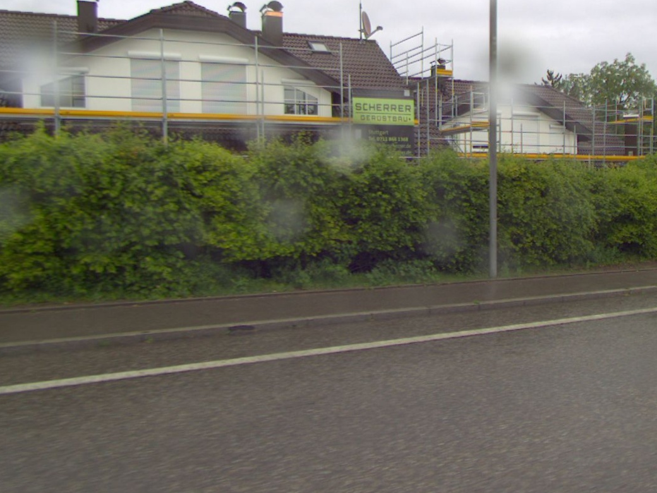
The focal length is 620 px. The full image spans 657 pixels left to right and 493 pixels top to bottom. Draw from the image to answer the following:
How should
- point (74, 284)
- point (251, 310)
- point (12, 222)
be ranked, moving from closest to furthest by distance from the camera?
1. point (12, 222)
2. point (74, 284)
3. point (251, 310)

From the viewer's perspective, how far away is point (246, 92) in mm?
19474

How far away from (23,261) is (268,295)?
10.9 feet

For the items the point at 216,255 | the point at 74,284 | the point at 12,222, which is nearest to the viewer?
the point at 12,222

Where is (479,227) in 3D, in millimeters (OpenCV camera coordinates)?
(3068, -371, 12356)

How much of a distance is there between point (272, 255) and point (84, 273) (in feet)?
9.48

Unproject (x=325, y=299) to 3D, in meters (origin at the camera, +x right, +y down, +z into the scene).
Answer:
(-0.02, 0.90, 11.12)

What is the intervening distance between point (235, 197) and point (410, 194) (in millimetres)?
3331

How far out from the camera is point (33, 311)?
823 centimetres

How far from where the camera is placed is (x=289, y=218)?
10566 millimetres

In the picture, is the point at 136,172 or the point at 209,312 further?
the point at 209,312

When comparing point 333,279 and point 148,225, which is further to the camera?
point 333,279

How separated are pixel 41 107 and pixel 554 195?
1401cm

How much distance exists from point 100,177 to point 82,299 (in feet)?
5.35

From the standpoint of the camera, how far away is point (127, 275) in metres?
9.22

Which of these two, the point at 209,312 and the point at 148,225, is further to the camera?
the point at 209,312

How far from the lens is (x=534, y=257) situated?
13.4 meters

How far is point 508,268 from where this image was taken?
12719mm

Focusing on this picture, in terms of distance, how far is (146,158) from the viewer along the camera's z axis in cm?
941

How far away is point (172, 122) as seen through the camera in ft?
60.2

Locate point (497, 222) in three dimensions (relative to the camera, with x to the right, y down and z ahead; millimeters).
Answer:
(3616, -494, 13000)

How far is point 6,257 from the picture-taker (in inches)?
336

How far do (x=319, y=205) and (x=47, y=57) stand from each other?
1087 cm
